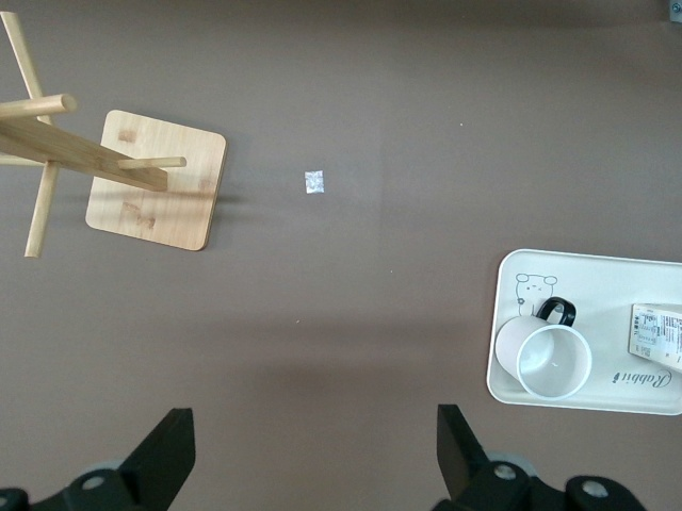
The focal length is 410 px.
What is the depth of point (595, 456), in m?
0.60
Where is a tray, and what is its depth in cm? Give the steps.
Location: (602, 286)
Endpoints: (582, 408), (595, 255)
Size in pixels = √((595 − 582)² + (408 − 255)²) = 154 px
Real size ≈ 22.2 cm
Depth = focal length × real size / size in pixels = 410 × 22.2 / 154 = 59.1 cm
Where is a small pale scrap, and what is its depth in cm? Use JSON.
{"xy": [313, 178], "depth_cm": 56.6}
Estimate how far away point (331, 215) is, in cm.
57.0
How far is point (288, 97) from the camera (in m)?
0.56
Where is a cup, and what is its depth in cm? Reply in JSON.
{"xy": [548, 356], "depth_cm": 58.8}
